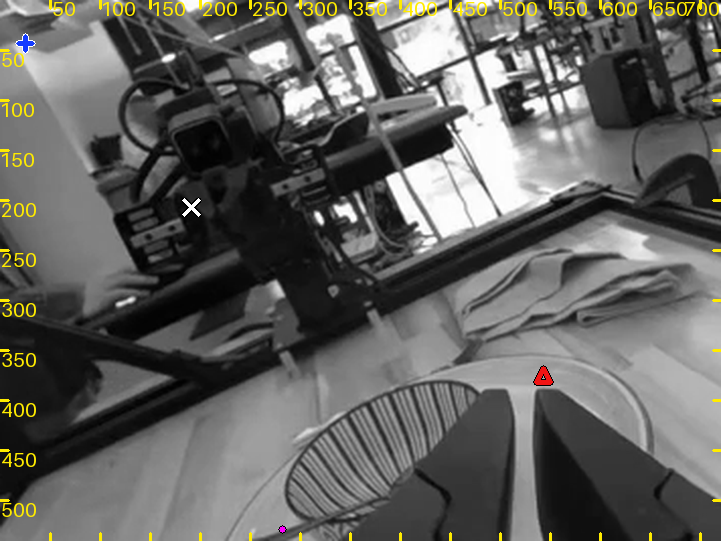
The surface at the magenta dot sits 42.0 centimetres from the camera.
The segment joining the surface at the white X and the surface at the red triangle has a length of 33.4 centimetres.
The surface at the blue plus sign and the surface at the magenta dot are 577.6 centimetres apart.
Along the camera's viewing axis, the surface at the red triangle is 44.2 centimetres out.
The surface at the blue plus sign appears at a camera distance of 535.6 centimetres.
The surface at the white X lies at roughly 59.4 centimetres from the camera.
